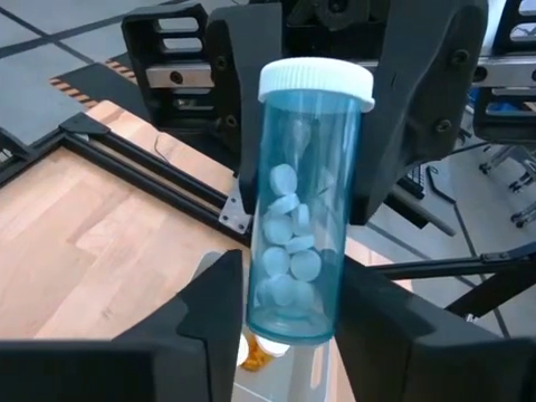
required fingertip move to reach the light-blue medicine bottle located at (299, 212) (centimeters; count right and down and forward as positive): (0.1, -2.5, -2.0)
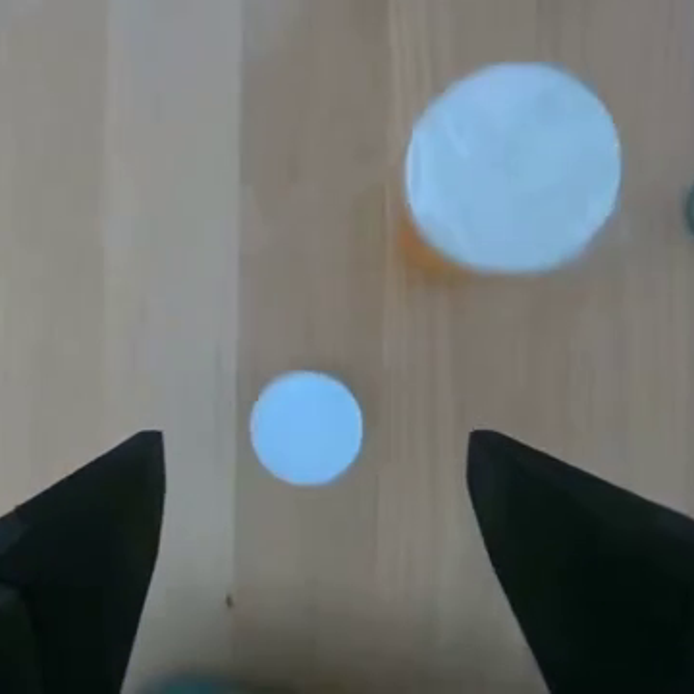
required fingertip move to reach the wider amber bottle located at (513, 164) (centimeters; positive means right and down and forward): (4.3, -4.8, 4.1)
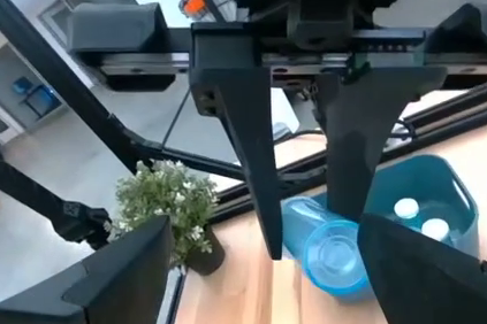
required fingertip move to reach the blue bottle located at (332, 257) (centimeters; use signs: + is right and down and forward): (2.1, 1.1, 0.1)
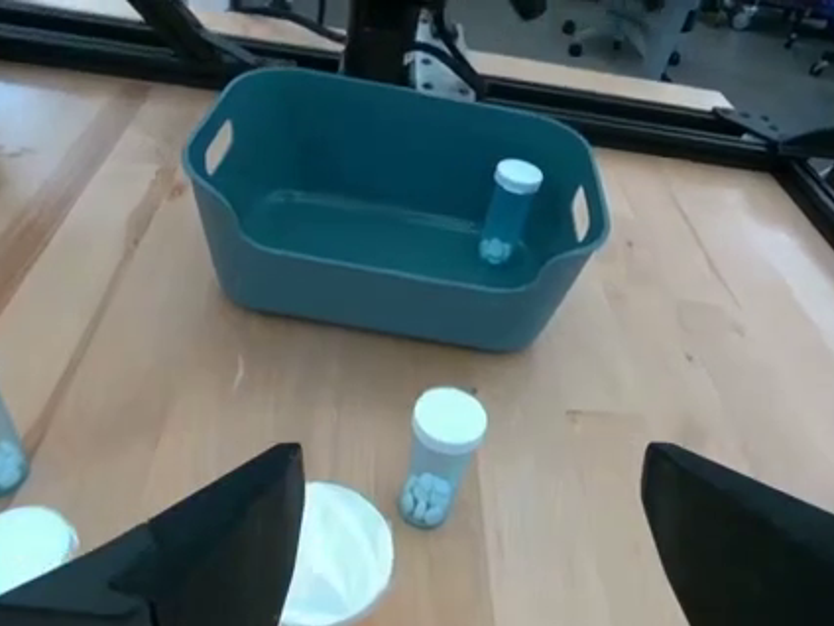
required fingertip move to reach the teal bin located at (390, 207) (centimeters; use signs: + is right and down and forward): (-2.4, -0.1, 32.7)
